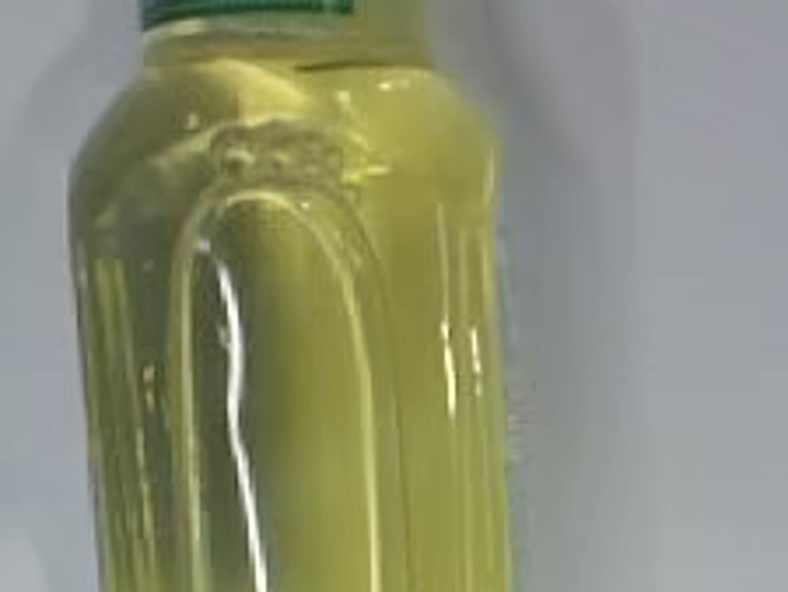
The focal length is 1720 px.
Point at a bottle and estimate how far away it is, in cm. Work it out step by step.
Position in the image: (285, 190)
Opposite edges: (89, 409), (501, 386)
Apparent size = √((501 - 89)² + (409 - 386)²) = 413 px
Real size ≈ 5.8 cm
Distance = focal length × real size / apparent size = 1720 × 5.8 / 413 = 24.2 cm
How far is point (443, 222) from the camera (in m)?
0.24
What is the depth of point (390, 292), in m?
0.24
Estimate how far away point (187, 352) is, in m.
0.24
